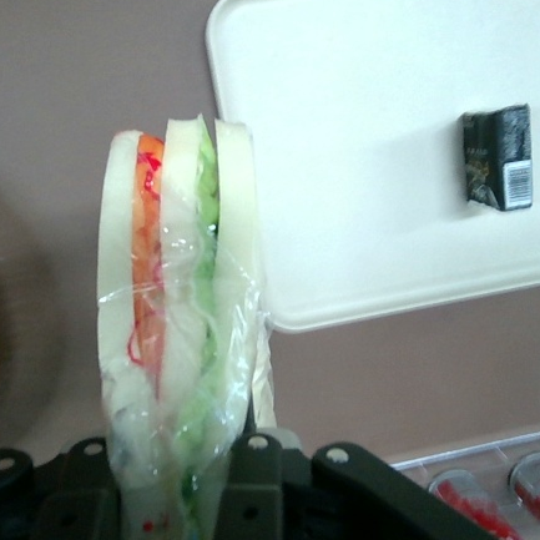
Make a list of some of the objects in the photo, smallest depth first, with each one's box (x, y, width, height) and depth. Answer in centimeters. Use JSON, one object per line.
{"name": "small black package", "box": [463, 105, 70, 106], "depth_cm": 35.1}
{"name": "red soda can", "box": [429, 469, 92, 71], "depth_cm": 44.2}

